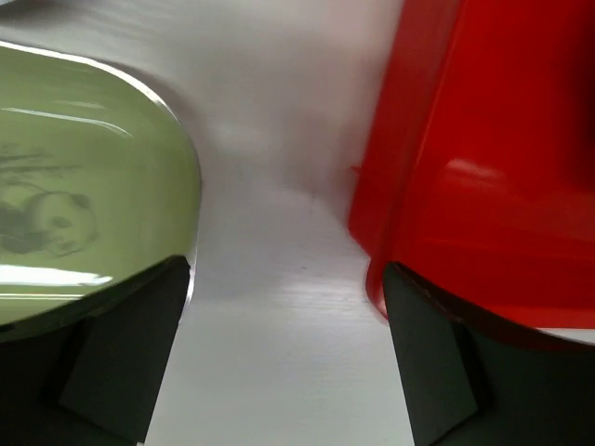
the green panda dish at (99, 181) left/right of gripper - Left.
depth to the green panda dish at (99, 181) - 18.2 cm.
